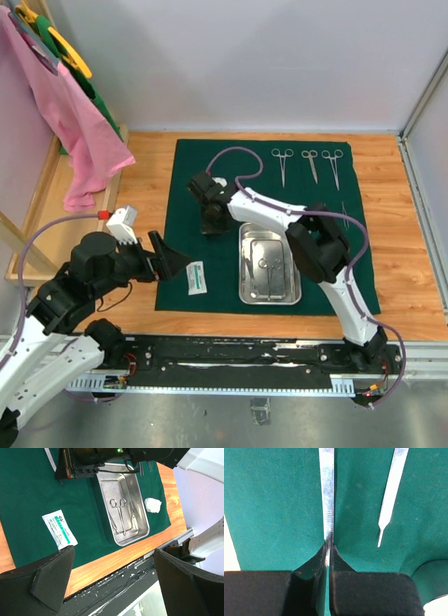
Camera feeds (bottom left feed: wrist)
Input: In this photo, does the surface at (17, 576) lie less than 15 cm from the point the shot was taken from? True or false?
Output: true
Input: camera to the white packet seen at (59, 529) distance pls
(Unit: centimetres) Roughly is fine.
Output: 32 cm
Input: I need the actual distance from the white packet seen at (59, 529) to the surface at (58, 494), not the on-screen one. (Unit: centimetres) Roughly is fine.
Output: 9 cm
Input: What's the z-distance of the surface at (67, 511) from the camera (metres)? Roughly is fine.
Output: 0.34 m
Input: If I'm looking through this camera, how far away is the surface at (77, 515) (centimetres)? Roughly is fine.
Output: 36 cm
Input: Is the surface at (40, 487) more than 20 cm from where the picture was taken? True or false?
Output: true
